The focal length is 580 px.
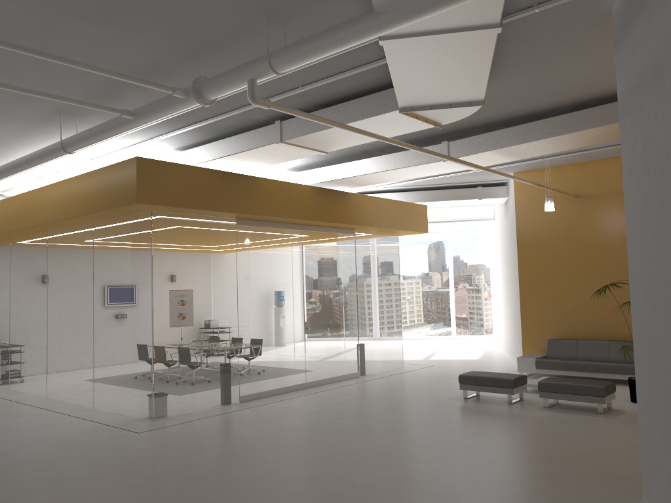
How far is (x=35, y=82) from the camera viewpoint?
6881 mm

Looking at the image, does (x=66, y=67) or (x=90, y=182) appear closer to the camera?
(x=66, y=67)

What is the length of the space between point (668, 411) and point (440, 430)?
376 centimetres

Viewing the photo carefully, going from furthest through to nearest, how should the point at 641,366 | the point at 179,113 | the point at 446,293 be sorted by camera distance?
the point at 446,293 → the point at 179,113 → the point at 641,366

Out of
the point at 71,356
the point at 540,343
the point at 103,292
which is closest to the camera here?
the point at 103,292

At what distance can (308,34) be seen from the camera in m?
5.81

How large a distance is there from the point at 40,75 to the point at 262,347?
5948 mm

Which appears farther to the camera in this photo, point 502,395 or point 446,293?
point 446,293

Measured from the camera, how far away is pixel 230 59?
638 centimetres

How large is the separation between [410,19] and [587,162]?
9.25m

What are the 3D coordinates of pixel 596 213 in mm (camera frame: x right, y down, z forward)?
(5466, -802, 12163)

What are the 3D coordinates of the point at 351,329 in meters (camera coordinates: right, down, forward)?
(0.35, 1.72, 12.77)

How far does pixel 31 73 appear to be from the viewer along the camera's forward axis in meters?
6.58

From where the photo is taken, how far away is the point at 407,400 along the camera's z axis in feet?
32.9

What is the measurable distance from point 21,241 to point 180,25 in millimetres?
8867

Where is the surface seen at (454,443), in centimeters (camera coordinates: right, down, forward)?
(147, 238, 719)

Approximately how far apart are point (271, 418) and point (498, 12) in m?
6.60

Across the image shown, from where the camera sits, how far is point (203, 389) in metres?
9.71

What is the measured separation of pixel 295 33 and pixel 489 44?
1891mm

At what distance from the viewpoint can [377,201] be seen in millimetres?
12973

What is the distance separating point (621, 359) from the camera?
11.3 metres

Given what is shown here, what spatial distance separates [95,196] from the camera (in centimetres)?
927

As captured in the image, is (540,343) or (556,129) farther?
(540,343)
